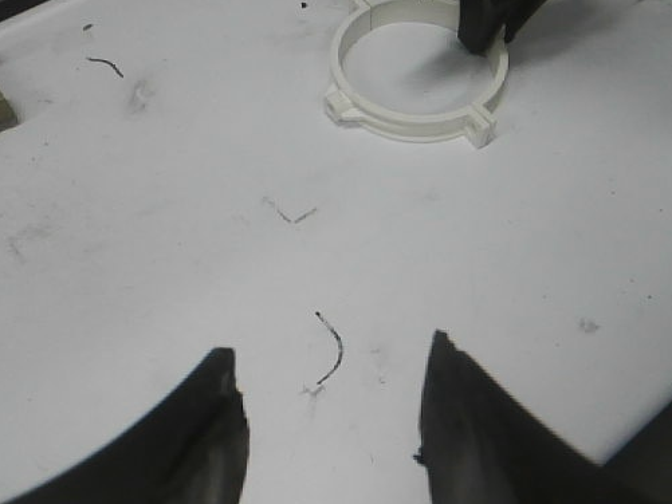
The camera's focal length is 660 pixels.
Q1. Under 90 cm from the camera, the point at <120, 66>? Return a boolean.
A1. true

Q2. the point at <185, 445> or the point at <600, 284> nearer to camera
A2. Between the point at <600, 284> and the point at <185, 445>, the nearer to the camera turns out to be the point at <185, 445>.

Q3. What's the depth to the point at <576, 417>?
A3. Looking through the camera, the point at <576, 417> is about 33.0 cm away.

